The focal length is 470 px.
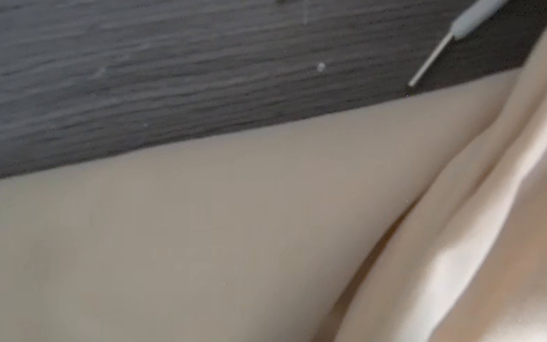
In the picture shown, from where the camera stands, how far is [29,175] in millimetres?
128

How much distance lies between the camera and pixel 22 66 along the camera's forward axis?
11.9 centimetres

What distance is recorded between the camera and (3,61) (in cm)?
11.8

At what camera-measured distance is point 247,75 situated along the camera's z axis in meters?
0.129

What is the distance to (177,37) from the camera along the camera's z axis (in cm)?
12.2

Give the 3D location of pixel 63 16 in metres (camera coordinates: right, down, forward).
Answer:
(-0.047, -0.033, 0.117)

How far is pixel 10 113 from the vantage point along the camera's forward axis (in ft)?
0.400

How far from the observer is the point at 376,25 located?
130 mm

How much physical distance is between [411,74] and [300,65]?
0.035 metres

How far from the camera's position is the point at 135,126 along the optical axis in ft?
0.421

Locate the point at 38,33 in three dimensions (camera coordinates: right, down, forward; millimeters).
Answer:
(-53, -29, 117)

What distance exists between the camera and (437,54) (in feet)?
0.446

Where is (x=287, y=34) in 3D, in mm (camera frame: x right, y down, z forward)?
(5, -34, 127)
